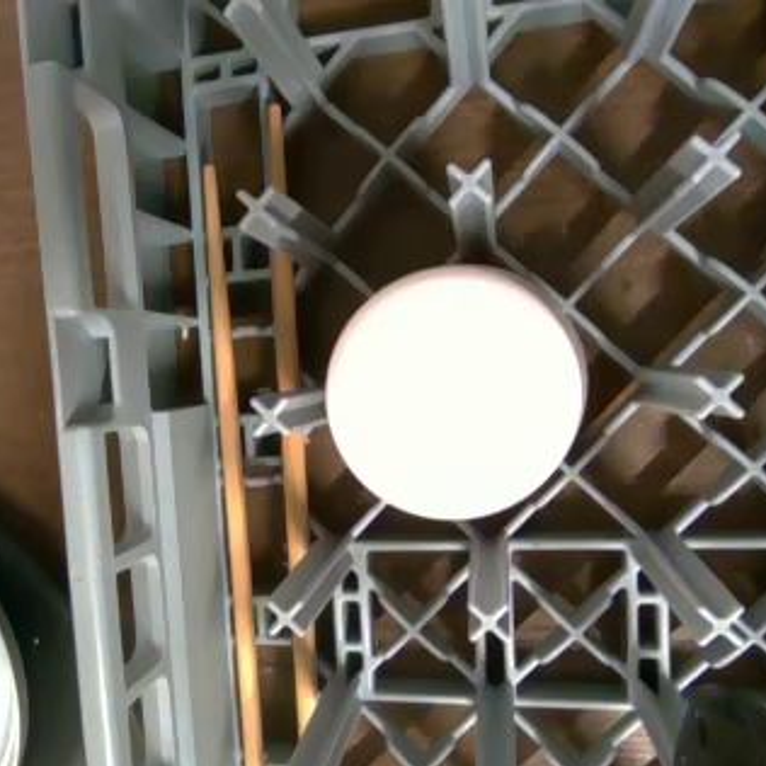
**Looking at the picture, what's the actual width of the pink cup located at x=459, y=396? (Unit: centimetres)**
Approximately 5.8cm

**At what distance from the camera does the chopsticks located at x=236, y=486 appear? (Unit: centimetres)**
Approximately 28.3cm

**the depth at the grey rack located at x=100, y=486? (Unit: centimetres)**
Approximately 21.6cm

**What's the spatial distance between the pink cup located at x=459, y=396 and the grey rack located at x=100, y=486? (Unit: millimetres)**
Approximately 101mm

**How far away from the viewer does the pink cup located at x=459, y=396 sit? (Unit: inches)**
Approximately 6.9in

